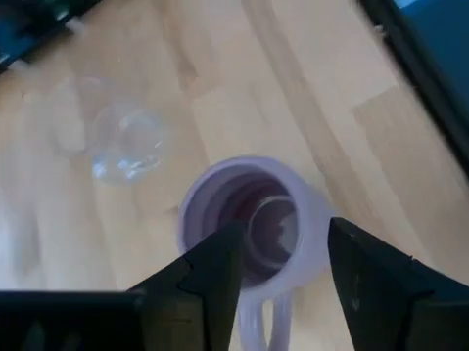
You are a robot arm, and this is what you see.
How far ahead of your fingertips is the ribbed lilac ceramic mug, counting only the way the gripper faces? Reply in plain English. Still 12.0 cm.
